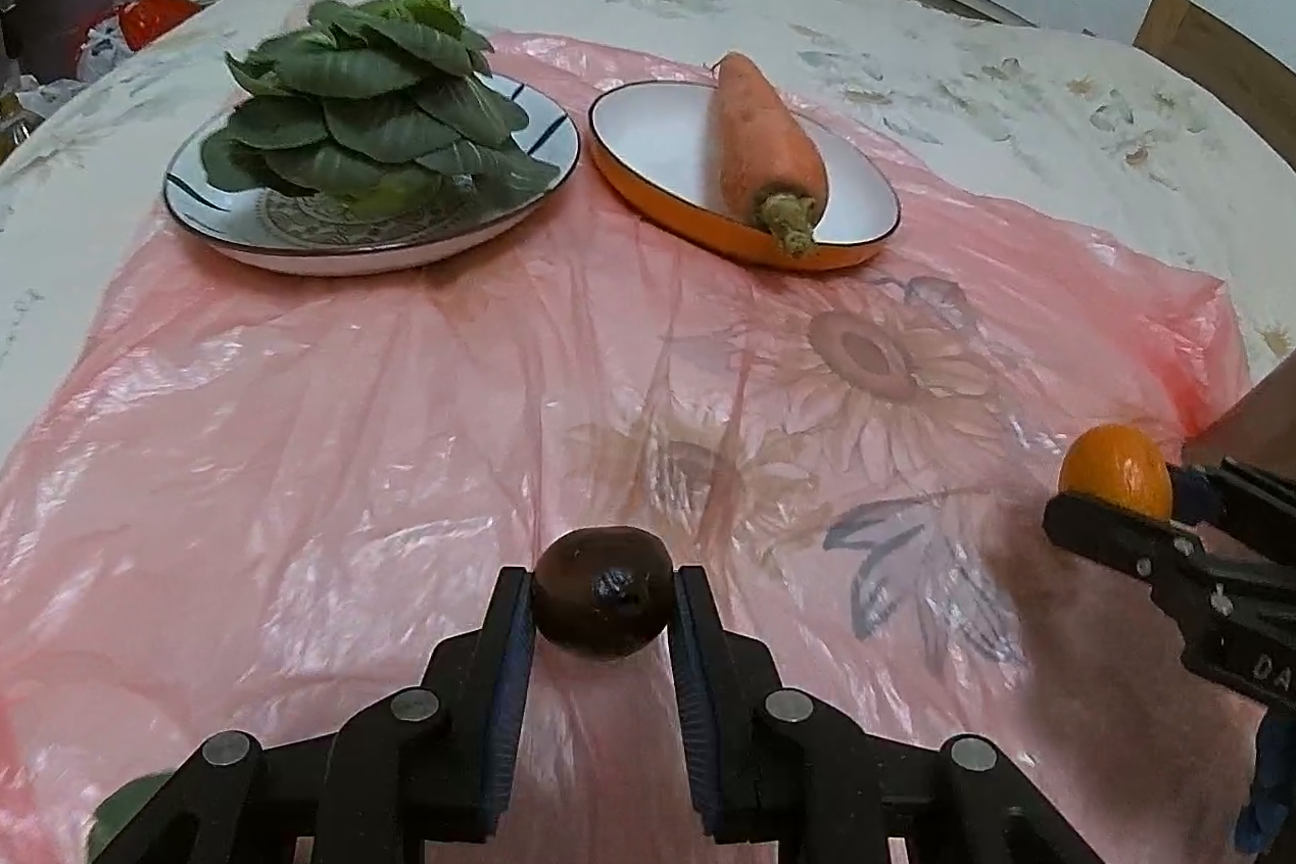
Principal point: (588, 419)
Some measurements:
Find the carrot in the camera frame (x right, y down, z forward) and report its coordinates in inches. (3.0, -5.1, 9.9)
